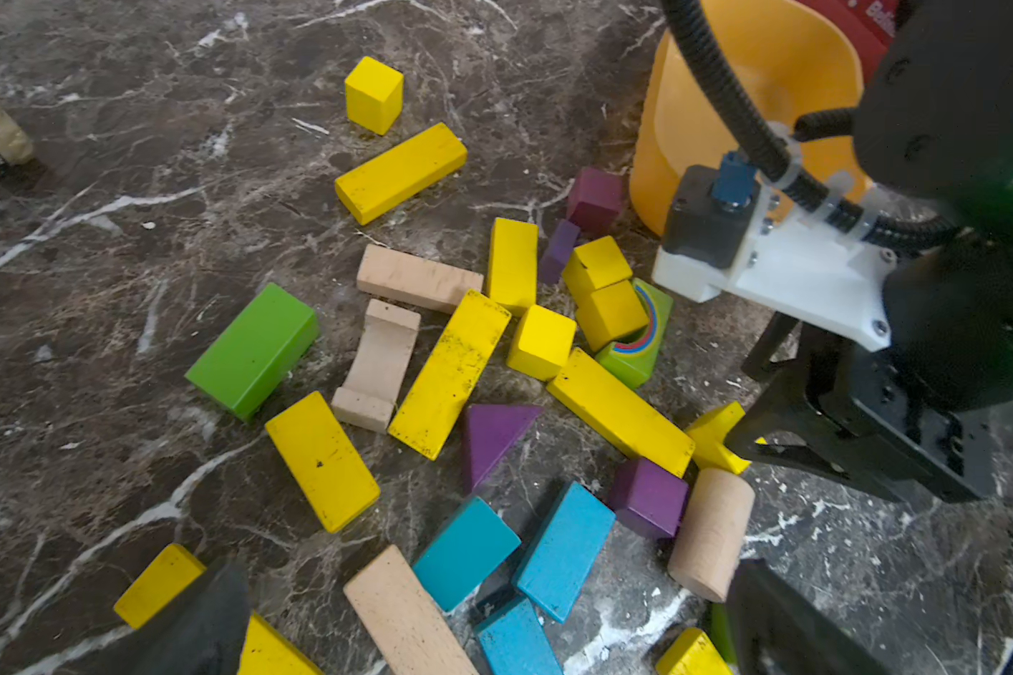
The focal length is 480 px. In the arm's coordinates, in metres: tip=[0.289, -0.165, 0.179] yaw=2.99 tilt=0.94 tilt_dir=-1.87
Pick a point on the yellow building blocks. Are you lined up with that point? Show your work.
Yellow building blocks: at (449, 374)
Where the gripper would land, going straight down: (424, 572)
Error right in the image ≈ 0.007 m
Error up in the image ≈ 0.092 m
Image right, in the arm's axes = (cos(yaw), sin(yaw)) = (cos(2.99), sin(2.99)) = (-0.989, 0.151)
Image up, in the arm's axes = (-sin(yaw), cos(yaw)) = (-0.151, -0.989)
Move = error right × image right + error up × image up = 0.007 × (-0.989, 0.151) + 0.092 × (-0.151, -0.989) = (-0.021, -0.090) m
Target = tip + move = (0.289, -0.165) + (-0.021, -0.090) = (0.268, -0.255) m
Distance to move = √((-0.021)² + (-0.090)²) = 0.092 m
Lined up (within 0.02 m)? 0.092 ≥ 0.02, so no
